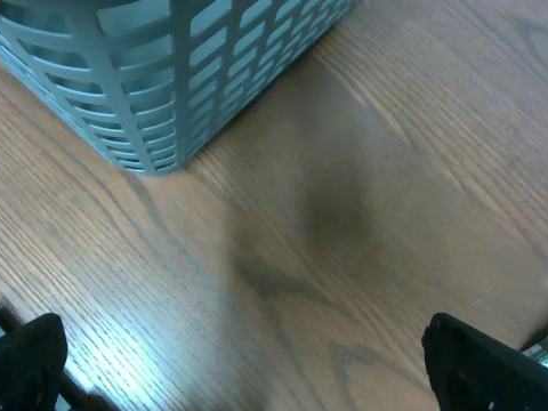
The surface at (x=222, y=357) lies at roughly 31.0 cm from the camera.
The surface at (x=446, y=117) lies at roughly 42.3 cm from the camera.
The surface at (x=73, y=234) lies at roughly 31.3 cm from the camera.
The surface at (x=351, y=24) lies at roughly 43.5 cm from the camera.
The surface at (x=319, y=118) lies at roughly 39.2 cm from the camera.
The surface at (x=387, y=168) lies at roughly 39.1 cm from the camera.
